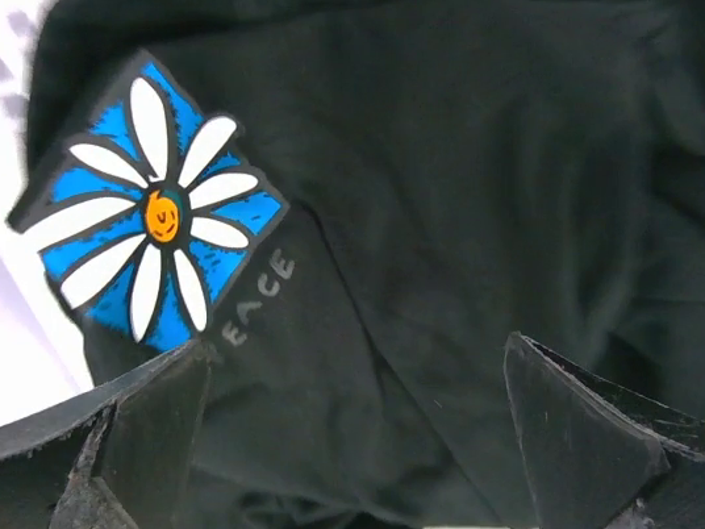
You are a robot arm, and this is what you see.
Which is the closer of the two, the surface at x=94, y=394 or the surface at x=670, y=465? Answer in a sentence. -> The nearer to the camera, of the surface at x=94, y=394 and the surface at x=670, y=465, is the surface at x=670, y=465.
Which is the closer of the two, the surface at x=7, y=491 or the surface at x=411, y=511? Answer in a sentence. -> The nearer to the camera, of the surface at x=7, y=491 and the surface at x=411, y=511, is the surface at x=7, y=491.
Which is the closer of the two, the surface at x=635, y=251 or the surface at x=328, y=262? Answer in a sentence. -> The nearer to the camera, of the surface at x=635, y=251 and the surface at x=328, y=262, is the surface at x=635, y=251.
